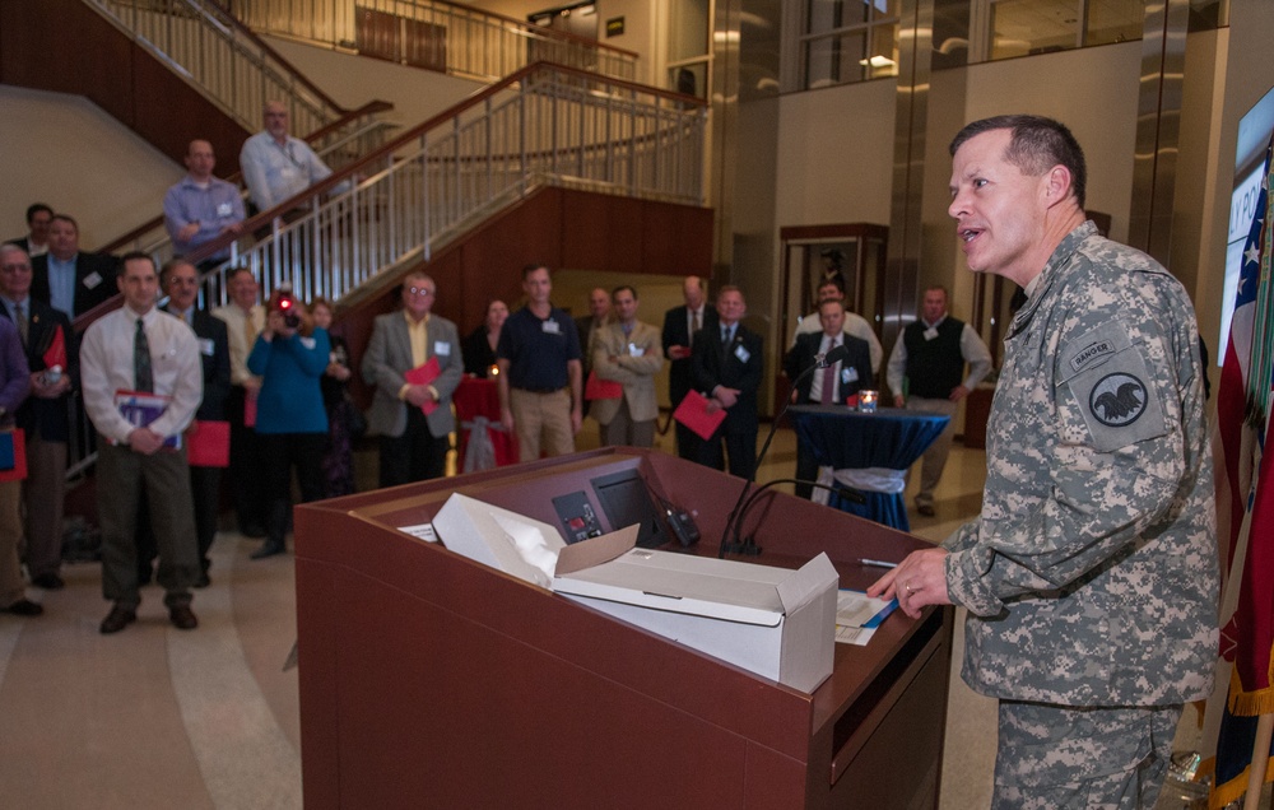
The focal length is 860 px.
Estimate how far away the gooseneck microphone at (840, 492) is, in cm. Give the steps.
Edge pixels: (718, 554), (855, 489)
Real size across the line of sight ≈ 34.2 cm
Size in the image = √((855 - 718)² + (554 - 489)²) = 152 px
Depth = focal length × real size / size in the image = 860 × 34.2 / 152 = 193.5 cm
